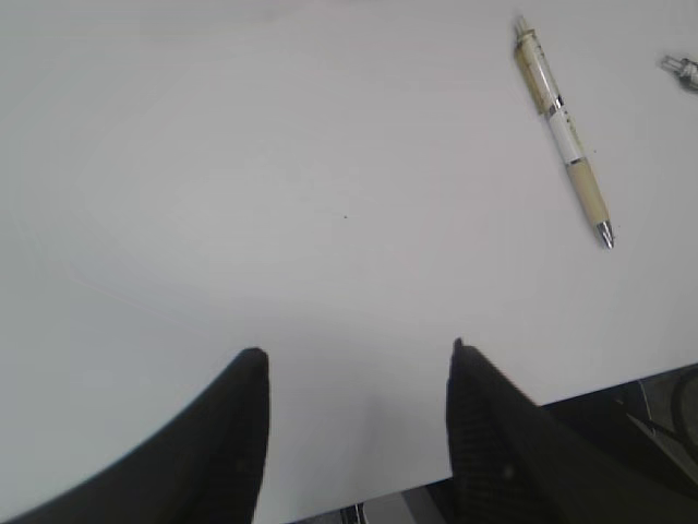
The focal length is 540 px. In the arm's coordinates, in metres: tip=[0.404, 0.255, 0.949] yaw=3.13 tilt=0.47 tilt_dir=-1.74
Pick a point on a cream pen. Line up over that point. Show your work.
Cream pen: pixel (562, 124)
Spot straight below the gripper: (328, 331)
Offset right in the picture ≈ 0.137 m
Offset up in the picture ≈ 0.122 m
Picture right, in the arm's axes = (cos(yaw), sin(yaw)) = (cos(3.13), sin(3.13)) = (-1.000, 0.012)
Picture up, in the arm's axes = (-sin(yaw), cos(yaw)) = (-0.012, -1.000)
Move = offset right × picture right + offset up × picture up = 0.137 × (-1.000, 0.012) + 0.122 × (-0.012, -1.000) = (-0.138, -0.120) m
Goal = tip + move = (0.404, 0.255) + (-0.138, -0.120) = (0.266, 0.135) m
Length of the move = √((-0.138)² + (-0.120)²) = 0.183 m
Already lined up (within 0.02 m)? 0.183 ≥ 0.02, so no
